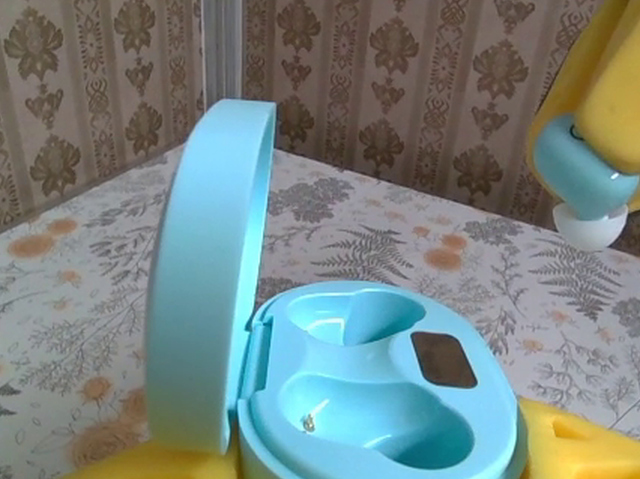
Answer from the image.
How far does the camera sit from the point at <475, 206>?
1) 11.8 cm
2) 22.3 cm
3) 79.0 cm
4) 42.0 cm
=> 3
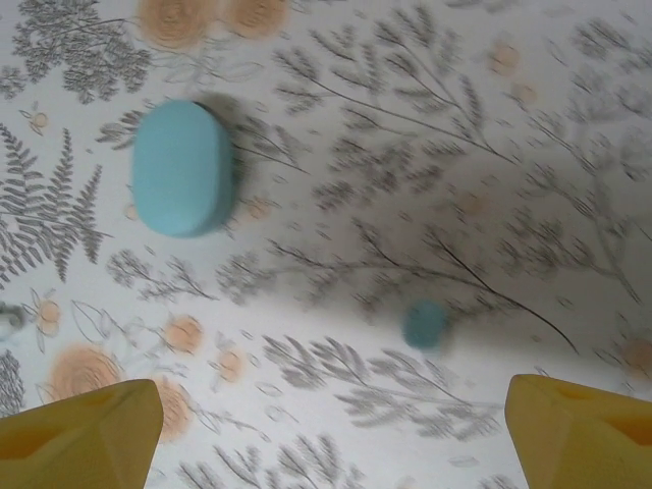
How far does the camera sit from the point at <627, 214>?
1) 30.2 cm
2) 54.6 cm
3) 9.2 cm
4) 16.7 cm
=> 4
